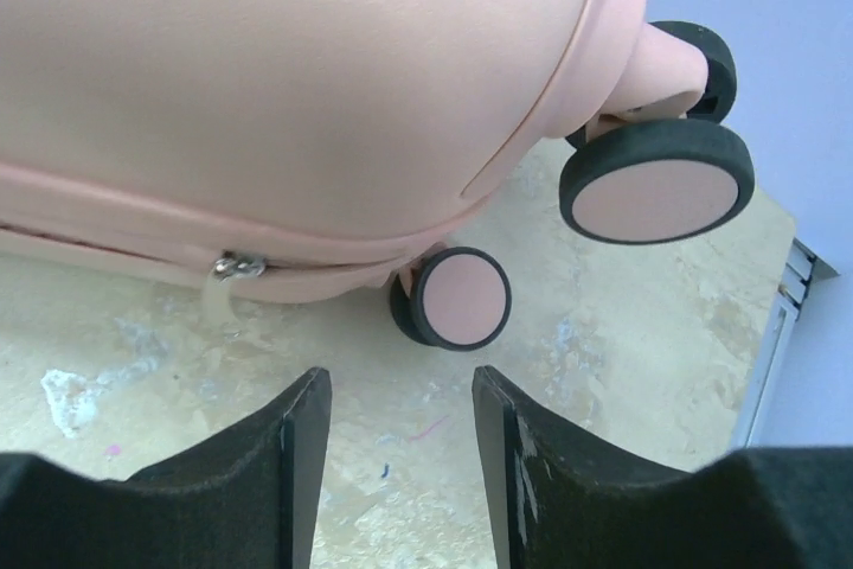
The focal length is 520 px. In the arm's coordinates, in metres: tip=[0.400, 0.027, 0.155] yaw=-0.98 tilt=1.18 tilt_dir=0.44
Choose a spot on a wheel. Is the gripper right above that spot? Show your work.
Wheel: at (659, 178)
Going straight down, the gripper lands at: (312, 423)
Gap right in the picture: about 0.060 m
Gap up in the picture: about 0.053 m
Picture right, in the arm's axes = (cos(yaw), sin(yaw)) = (cos(-0.98), sin(-0.98)) = (0.557, -0.830)
Picture up, in the arm's axes = (-sin(yaw), cos(yaw)) = (0.830, 0.557)
Move = gap right * picture right + gap up * picture up = 0.060 * (0.557, -0.830) + 0.053 * (0.830, 0.557) = (0.077, -0.020) m
Goal = tip + move = (0.400, 0.027) + (0.077, -0.020) = (0.477, 0.007) m
Distance to move = sqrt(0.077^2 + (-0.020)^2) = 0.080 m
Lined up (within 0.02 m)? 0.080 >= 0.02, so no
